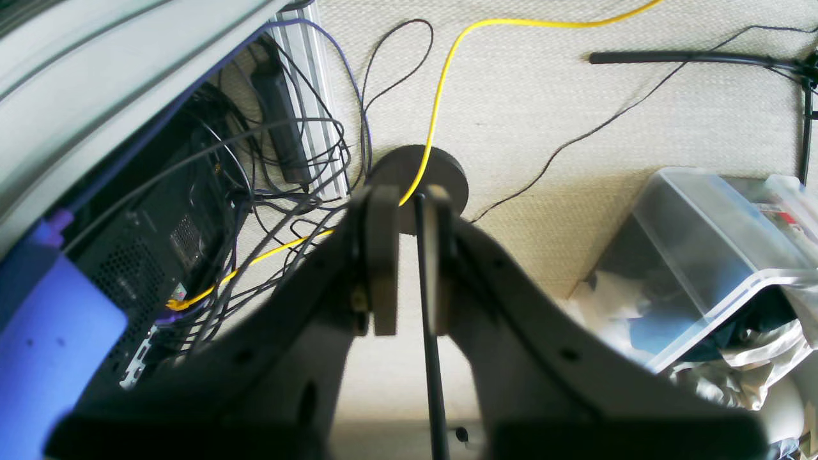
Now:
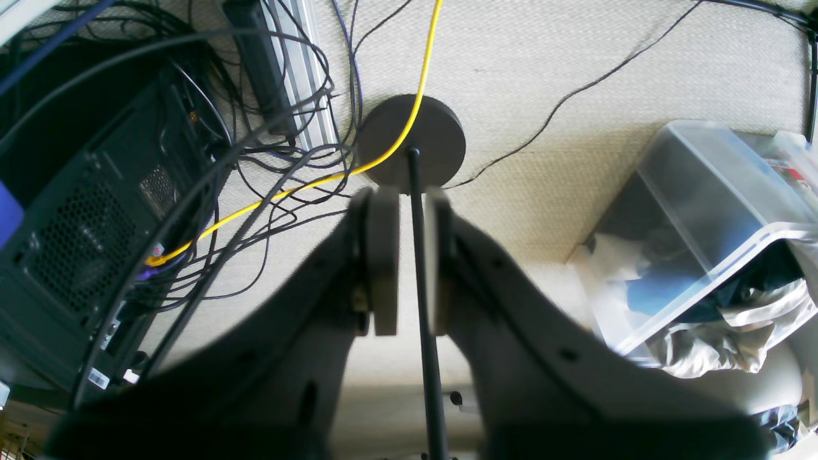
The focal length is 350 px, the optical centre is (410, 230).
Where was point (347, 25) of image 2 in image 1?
[359, 86]
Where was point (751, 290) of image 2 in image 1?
[748, 331]
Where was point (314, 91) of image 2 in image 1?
[328, 145]
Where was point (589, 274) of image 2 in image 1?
[591, 310]
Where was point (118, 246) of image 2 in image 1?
[149, 294]
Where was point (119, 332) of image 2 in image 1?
[144, 375]
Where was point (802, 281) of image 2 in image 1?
[797, 322]
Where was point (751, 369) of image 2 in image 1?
[753, 407]
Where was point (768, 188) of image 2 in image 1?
[757, 234]
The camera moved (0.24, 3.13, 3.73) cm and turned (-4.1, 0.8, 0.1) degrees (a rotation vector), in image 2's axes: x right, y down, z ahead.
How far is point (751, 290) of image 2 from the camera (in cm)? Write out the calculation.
In image 1: (748, 331)
Lens distortion: small
Corrected for the turn = (748, 331) rotated by (4.1, -0.8, -0.1) degrees = (733, 303)
Shift in x = 733 − 751 = -18 px
Pixels from centre = 733 − 410 = 323 px
Depth = (focal length × move right − pixels from centre × move ahead) / shift = (350 × 0.24 − 323 × 3.73) / (-18) = (84 − 1204.79) / (-18) = -1120.79 / (-18) = 62.3 cm
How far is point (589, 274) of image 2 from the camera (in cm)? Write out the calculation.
In image 1: (591, 310)
Lens distortion: small
Corrected for the turn = (591, 310) rotated by (4.1, -0.8, -0.1) degrees = (583, 283)
Shift in y = 283 − 274 = 9 px, too small to triangulate
Depth by eye ≈ 93.7 cm
